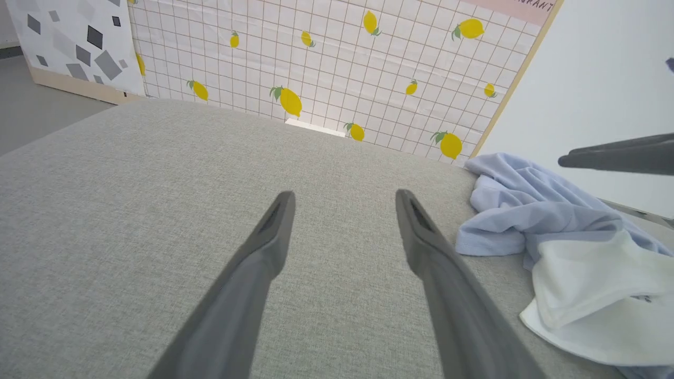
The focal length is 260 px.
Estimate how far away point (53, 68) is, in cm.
96.2
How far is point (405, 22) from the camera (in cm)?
72.6
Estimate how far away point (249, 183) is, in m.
0.268
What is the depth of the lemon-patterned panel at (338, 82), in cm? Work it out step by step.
Actual span ≈ 127.4 cm
Edges: (145, 82), (514, 82)
Apparent span = 514 - 145 = 369 px
Depth = focal length × actual span / apparent span = 260 × 127.4 / 369 = 89.8 cm
